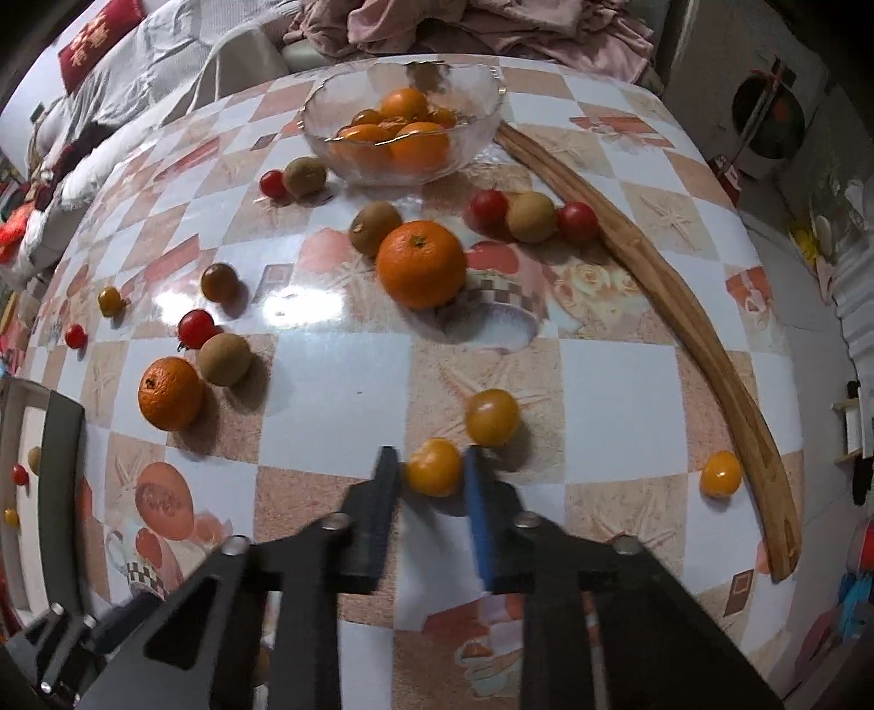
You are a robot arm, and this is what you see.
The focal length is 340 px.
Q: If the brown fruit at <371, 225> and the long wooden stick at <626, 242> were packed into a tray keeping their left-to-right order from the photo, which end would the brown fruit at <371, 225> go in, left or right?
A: left
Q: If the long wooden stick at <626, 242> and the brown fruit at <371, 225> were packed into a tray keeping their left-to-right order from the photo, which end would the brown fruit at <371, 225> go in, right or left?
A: left
